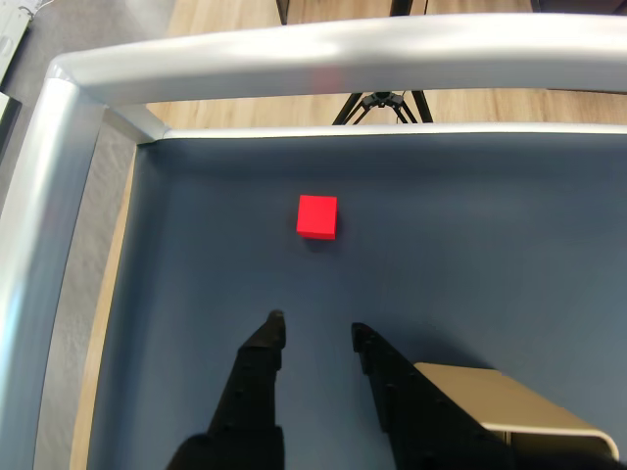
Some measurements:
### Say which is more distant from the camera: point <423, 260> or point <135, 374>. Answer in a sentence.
When point <423, 260> and point <135, 374> are compared by camera distance, the farther is point <135, 374>.

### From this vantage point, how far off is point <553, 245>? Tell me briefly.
Looking through the camera, point <553, 245> is about 177 mm away.

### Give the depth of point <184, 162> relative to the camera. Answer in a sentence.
Relative to the camera, point <184, 162> sits at a depth of 215 mm.

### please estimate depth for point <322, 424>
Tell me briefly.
By my estimate, point <322, 424> is 196 mm from the camera.

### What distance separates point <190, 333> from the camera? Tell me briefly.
The distance from the camera to point <190, 333> is 210 mm.

